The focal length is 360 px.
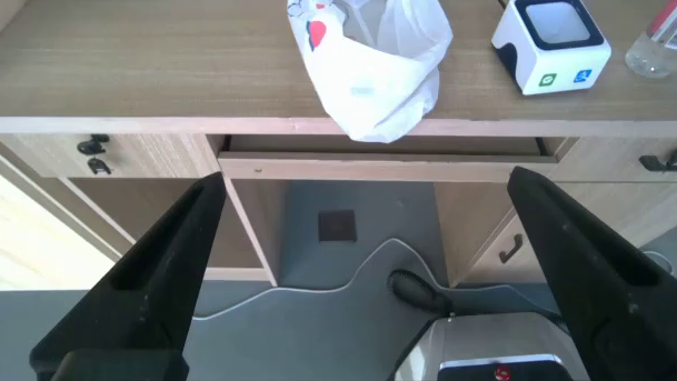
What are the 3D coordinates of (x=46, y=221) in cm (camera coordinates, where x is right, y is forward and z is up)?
(-53.3, 64.9, -5.7)

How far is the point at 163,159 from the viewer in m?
0.53

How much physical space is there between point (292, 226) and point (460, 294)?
532 mm

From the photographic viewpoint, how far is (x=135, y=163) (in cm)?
52.8

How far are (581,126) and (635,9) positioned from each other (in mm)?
292

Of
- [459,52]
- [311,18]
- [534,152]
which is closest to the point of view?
[311,18]

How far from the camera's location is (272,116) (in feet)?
1.44

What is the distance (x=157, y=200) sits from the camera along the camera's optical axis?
893mm

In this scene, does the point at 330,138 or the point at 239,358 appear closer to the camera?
the point at 330,138

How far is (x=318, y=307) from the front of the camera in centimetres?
100.4

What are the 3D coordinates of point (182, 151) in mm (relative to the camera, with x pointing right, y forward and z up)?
(-220, 511, 54)

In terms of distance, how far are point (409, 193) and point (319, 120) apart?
2.685 ft

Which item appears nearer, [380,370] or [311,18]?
[311,18]

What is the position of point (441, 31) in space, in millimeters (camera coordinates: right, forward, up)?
(132, 473, 203)

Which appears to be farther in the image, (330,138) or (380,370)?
(380,370)

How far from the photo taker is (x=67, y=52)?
50.4 centimetres

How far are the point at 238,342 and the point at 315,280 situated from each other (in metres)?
0.26

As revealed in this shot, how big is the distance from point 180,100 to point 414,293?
0.80 m

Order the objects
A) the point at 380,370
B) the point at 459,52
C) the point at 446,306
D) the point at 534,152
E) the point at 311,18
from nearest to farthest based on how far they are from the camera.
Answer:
the point at 311,18, the point at 459,52, the point at 534,152, the point at 380,370, the point at 446,306

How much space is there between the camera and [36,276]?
0.87 meters

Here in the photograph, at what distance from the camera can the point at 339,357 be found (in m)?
0.93

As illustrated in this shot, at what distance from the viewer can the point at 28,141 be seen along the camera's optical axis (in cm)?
49.1

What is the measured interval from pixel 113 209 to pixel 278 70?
18.62 inches
